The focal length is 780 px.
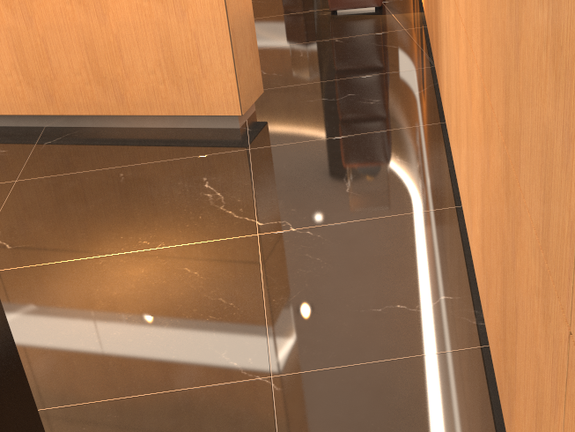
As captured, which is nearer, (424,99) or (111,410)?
(111,410)

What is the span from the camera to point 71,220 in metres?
3.90

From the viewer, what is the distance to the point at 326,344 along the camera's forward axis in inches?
110

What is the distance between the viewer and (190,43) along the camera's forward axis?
4.51m

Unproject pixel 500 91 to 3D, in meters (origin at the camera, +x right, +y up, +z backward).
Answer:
(0.53, 0.31, -1.94)

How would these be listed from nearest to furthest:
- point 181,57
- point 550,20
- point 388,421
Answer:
point 550,20 → point 388,421 → point 181,57

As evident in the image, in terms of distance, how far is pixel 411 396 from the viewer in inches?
99.2

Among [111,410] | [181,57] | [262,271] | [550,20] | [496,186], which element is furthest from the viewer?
[181,57]

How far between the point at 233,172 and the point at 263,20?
3187mm

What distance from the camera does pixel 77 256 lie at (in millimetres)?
3576

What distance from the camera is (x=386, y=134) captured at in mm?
4410

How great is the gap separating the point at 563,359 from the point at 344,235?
2.15 meters

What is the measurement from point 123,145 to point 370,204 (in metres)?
1.76

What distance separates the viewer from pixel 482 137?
2422 millimetres

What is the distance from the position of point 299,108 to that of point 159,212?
1.44 meters

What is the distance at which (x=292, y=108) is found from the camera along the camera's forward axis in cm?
495

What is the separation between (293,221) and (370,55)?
248 centimetres

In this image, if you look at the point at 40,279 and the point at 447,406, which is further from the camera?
the point at 40,279

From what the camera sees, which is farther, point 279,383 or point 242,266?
point 242,266

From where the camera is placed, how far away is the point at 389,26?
20.8ft

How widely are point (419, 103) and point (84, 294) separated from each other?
2.45 m

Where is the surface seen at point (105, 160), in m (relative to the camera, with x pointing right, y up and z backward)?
(-1.06, 0.32, -4.53)

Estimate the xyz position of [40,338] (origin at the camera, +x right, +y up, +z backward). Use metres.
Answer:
(-0.96, -0.48, -3.03)
